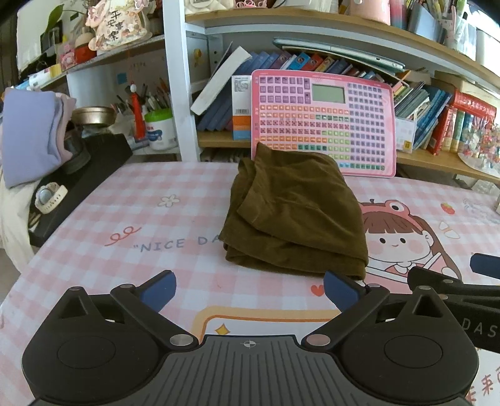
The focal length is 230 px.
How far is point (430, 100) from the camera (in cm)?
40.6
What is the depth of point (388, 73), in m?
0.351
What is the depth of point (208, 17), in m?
0.326
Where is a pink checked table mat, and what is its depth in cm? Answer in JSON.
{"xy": [125, 225], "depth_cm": 33.6}
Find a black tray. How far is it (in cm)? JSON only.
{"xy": [87, 175], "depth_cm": 41.4}
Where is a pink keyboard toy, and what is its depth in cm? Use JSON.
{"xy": [325, 122], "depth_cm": 42.1}
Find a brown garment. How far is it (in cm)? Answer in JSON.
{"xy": [294, 215], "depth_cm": 26.9}
